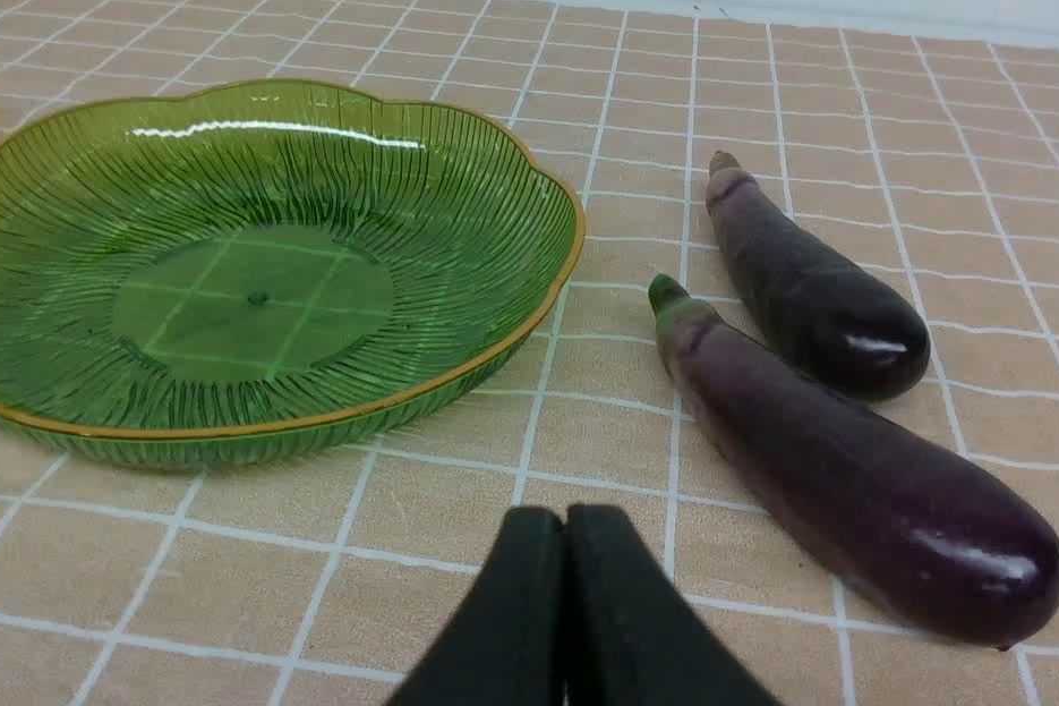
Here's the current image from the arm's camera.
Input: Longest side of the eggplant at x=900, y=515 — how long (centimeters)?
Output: That's around 13.6 centimeters.
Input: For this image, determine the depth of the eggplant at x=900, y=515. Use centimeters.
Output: I'd estimate 28.0 centimeters.
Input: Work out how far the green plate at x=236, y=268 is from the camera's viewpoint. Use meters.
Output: 0.427 meters from the camera.
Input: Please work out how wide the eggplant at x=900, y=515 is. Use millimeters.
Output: 45 millimeters wide.
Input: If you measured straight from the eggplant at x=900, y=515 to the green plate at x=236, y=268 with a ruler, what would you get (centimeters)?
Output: I'd say 27.7 centimeters.
